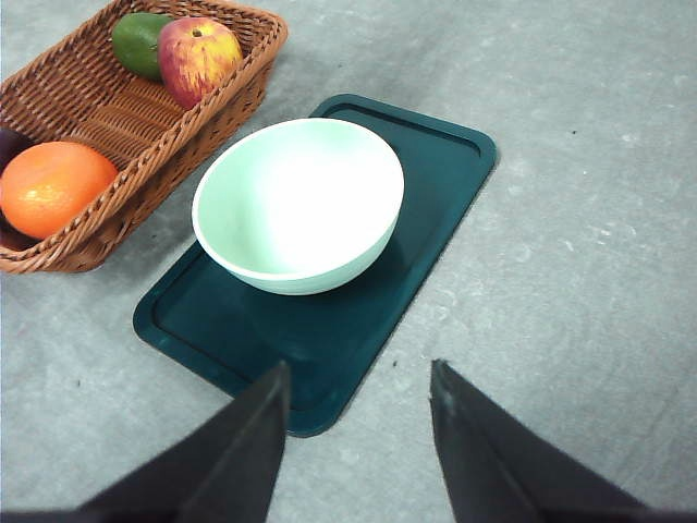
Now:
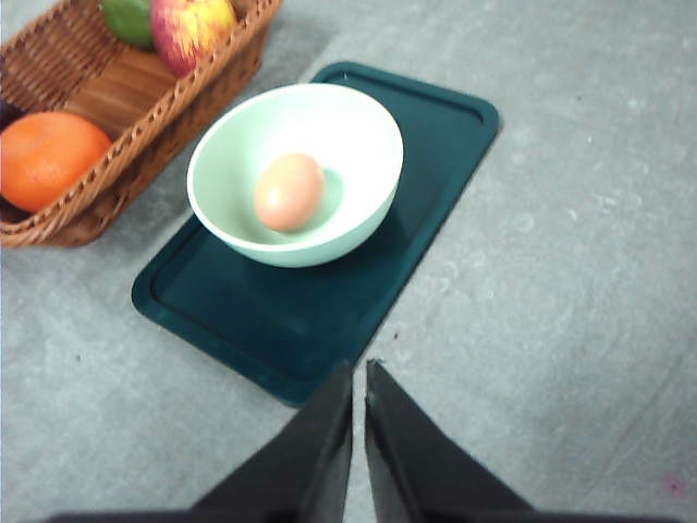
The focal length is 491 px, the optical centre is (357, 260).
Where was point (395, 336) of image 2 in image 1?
[394, 364]
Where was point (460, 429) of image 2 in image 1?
hidden
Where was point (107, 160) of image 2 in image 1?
[113, 189]
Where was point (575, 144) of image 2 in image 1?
[570, 176]
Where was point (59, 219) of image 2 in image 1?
[64, 246]
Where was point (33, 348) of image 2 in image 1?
[33, 373]
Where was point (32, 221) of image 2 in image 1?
[37, 248]
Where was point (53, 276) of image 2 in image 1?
[56, 301]
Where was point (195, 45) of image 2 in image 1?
[201, 77]
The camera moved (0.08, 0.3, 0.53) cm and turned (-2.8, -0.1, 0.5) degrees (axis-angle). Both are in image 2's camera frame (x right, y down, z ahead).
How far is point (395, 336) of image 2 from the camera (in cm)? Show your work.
Match in image 1: (394, 364)
Lens distortion: small
With the camera's turn undone = (394, 364) rotated by (2.8, 0.1, -0.5) degrees = (395, 339)
Shift in y = 339 - 336 = 3 px, too small to triangulate
Depth ≈ 30.2 cm
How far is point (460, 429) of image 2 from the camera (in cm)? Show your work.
Match in image 1: hidden, so can't triangulate
Depth ≈ 27.0 cm
